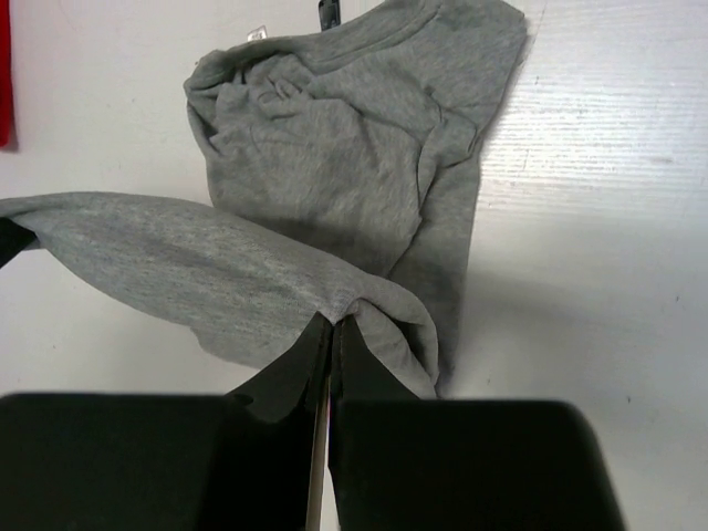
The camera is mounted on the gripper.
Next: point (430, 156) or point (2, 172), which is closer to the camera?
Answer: Point (430, 156)
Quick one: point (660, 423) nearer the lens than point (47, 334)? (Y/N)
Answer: Y
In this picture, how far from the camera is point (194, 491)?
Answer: 1.2 in
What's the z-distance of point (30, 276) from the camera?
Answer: 21.5 in
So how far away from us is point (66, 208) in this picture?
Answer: 8.3 in
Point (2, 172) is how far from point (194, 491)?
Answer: 26.6 in
